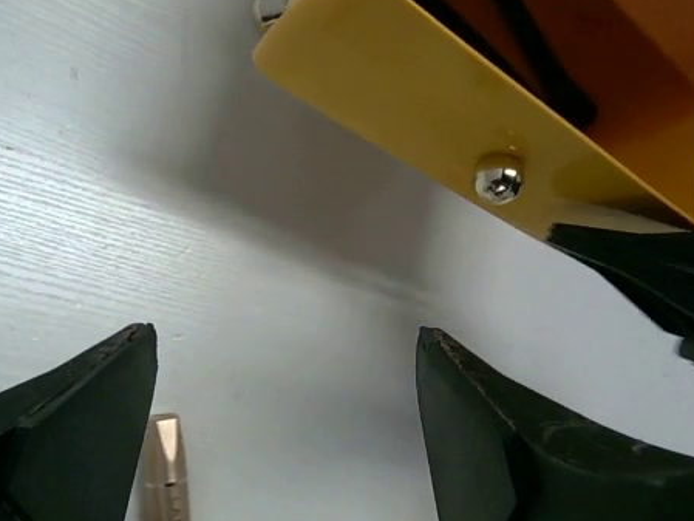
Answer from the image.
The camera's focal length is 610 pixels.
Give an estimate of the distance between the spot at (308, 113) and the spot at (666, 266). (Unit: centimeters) Around 22.1 centimeters, point to point.
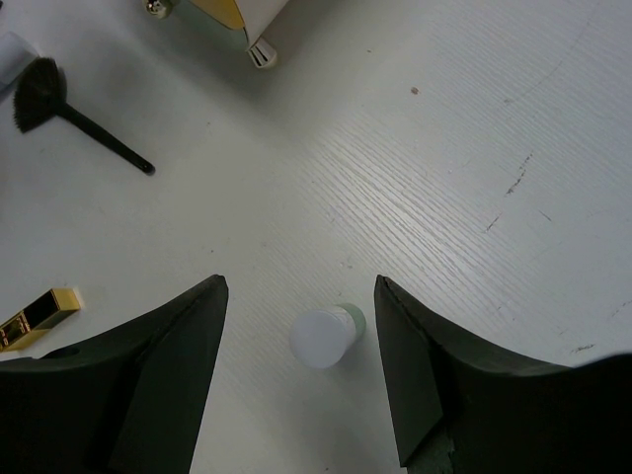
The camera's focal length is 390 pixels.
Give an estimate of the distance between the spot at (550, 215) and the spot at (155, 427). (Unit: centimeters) Around 30.0 centimeters, point to point.
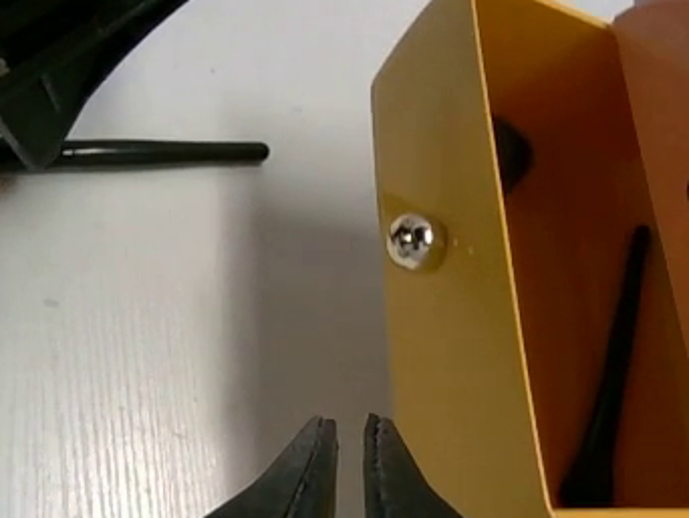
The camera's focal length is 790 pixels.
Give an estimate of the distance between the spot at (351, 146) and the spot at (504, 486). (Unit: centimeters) Around 29.0 centimeters, point to point.
